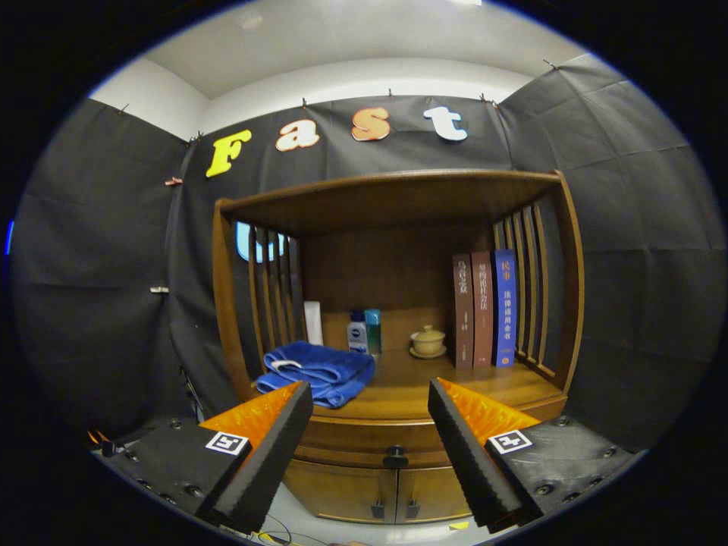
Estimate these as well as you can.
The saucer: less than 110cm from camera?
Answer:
yes
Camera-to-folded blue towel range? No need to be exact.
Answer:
38cm
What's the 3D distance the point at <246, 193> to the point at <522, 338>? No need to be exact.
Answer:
123cm
